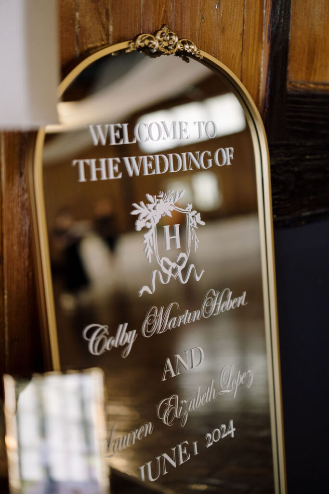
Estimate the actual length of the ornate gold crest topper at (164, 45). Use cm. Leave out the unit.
17
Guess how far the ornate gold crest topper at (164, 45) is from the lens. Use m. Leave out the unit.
1.53
